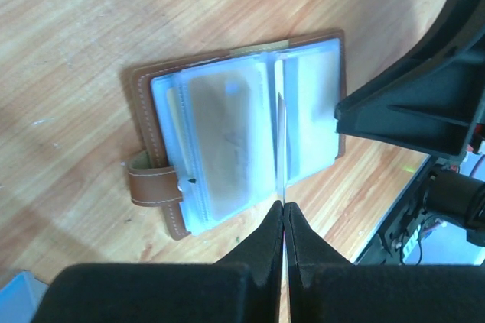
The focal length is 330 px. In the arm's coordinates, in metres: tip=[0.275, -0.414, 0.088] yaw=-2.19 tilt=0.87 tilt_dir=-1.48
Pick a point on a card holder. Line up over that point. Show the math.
Card holder: at (208, 112)
Going straight down, the gripper lands at: (220, 167)
Offset right in the picture ≈ -0.005 m
Offset up in the picture ≈ 0.033 m
Picture right, in the arm's axes = (cos(yaw), sin(yaw)) = (cos(-2.19), sin(-2.19)) = (-0.580, -0.814)
Picture up, in the arm's axes = (-sin(yaw), cos(yaw)) = (0.814, -0.580)
Move = offset right × picture right + offset up × picture up = -0.005 × (-0.580, -0.814) + 0.033 × (0.814, -0.580) = (0.030, -0.015) m
Goal = tip + move = (0.275, -0.414) + (0.030, -0.015) = (0.305, -0.429) m
Length of the move = √(0.030² + (-0.015)²) = 0.034 m
Lined up to begin with (within 0.02 m)? 0.034 ≥ 0.02, so no
